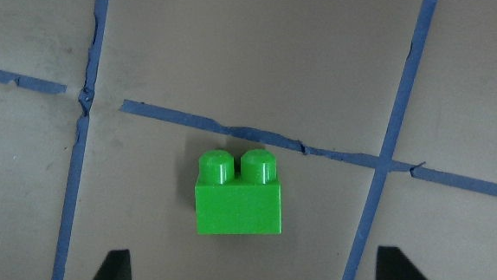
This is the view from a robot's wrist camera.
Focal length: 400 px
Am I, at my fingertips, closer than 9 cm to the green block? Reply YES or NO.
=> NO
